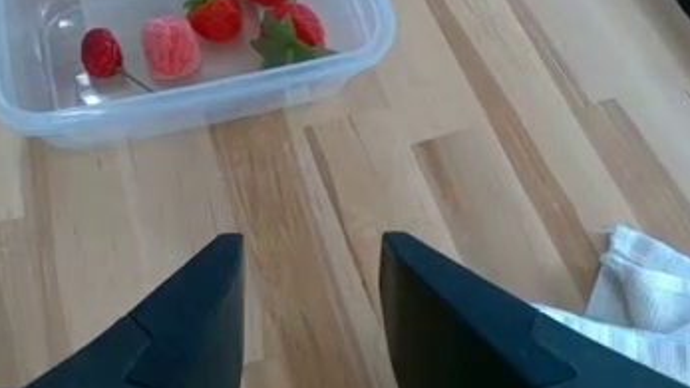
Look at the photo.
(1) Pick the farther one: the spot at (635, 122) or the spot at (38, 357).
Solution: the spot at (635, 122)
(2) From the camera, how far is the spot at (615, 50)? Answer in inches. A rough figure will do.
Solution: 14 inches
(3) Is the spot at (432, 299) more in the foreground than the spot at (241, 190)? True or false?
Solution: true
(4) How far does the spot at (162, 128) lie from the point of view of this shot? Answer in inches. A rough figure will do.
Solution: 11 inches
